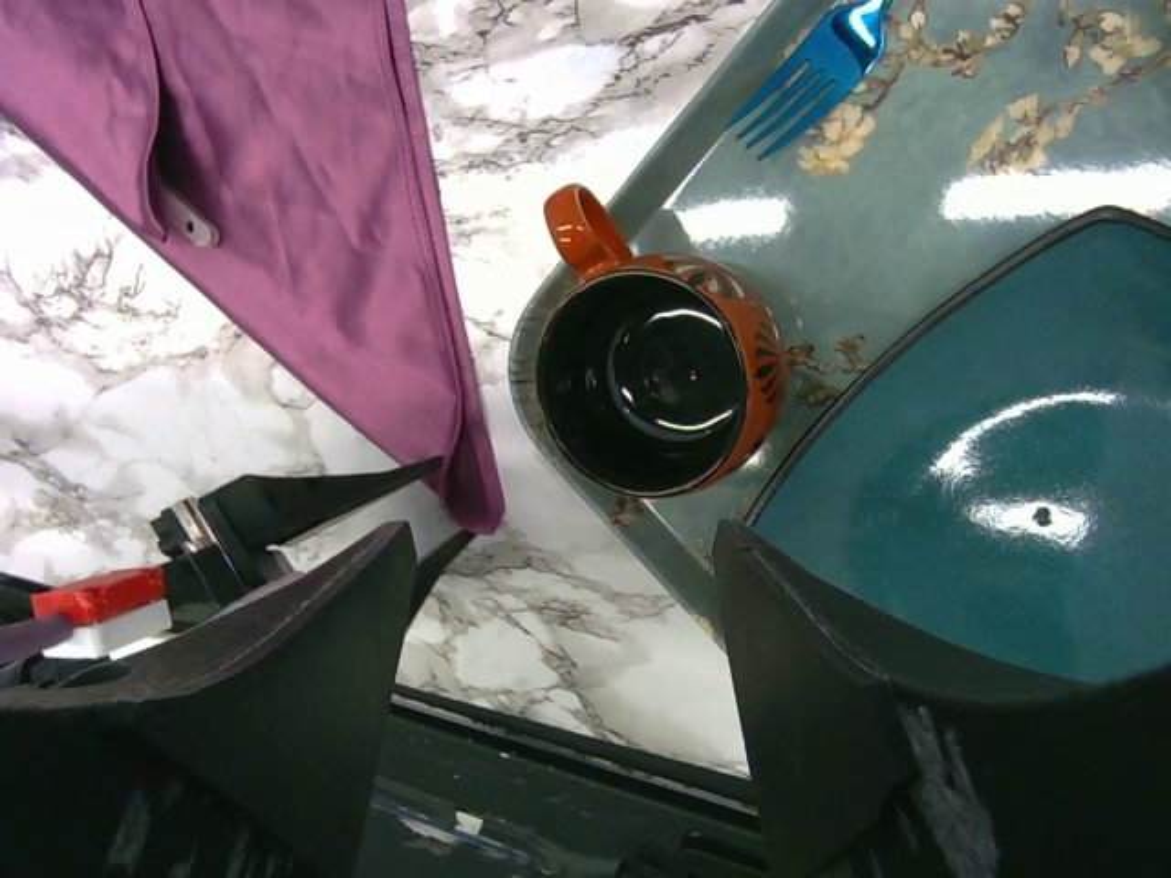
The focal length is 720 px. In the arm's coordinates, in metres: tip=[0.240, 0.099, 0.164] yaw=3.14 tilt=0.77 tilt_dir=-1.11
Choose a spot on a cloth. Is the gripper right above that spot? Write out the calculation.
Cloth: pixel (275, 114)
Going straight down, the gripper lands at: (704, 435)
Gap right in the image ≈ -0.211 m
Gap up in the image ≈ 0.135 m
Image right, in the arm's axes = (cos(yaw), sin(yaw)) = (cos(3.14), sin(3.14)) = (-1.000, 0.002)
Image up, in the arm's axes = (-sin(yaw), cos(yaw)) = (-0.002, -1.000)
Move = gap right · image right + gap up · image up = -0.211 · (-1.000, 0.002) + 0.135 · (-0.002, -1.000) = (0.211, -0.135) m
Goal = tip + move = (0.240, 0.099) + (0.211, -0.135) = (0.451, -0.036) m
Length of the move = √(0.211² + (-0.135)²) = 0.250 m
Lined up (within 0.02 m)? 0.250 ≥ 0.02, so no
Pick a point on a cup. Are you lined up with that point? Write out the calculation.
Cup: pixel (661, 355)
Going straight down, the gripper lands at: (704, 435)
Gap right in the image ≈ -0.019 m
Gap up in the image ≈ 0.027 m
Image right, in the arm's axes = (cos(yaw), sin(yaw)) = (cos(3.14), sin(3.14)) = (-1.000, 0.002)
Image up, in the arm's axes = (-sin(yaw), cos(yaw)) = (-0.002, -1.000)
Move = gap right · image right + gap up · image up = -0.019 · (-1.000, 0.002) + 0.027 · (-0.002, -1.000) = (0.019, -0.027) m
Goal = tip + move = (0.240, 0.099) + (0.019, -0.027) = (0.259, 0.072) m
Length of the move = √(0.019² + (-0.027)²) = 0.033 m
Lined up (within 0.02 m)? 0.033 ≥ 0.02, so no
